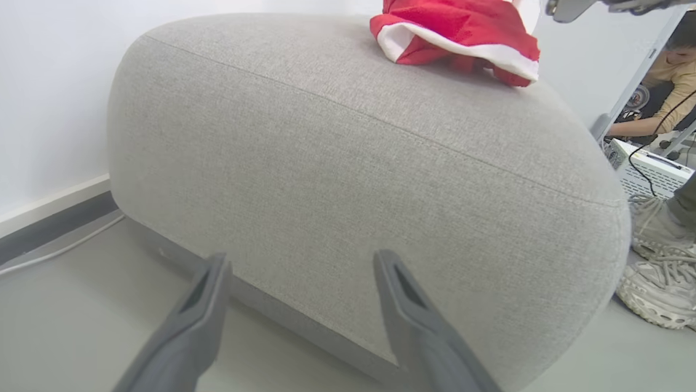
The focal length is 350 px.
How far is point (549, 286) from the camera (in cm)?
27.5
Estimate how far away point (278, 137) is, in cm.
31.8
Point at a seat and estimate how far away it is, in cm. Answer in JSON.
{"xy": [351, 177], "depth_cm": 30.3}
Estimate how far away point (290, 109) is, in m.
0.314
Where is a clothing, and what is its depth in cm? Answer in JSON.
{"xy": [454, 15], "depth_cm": 33.6}
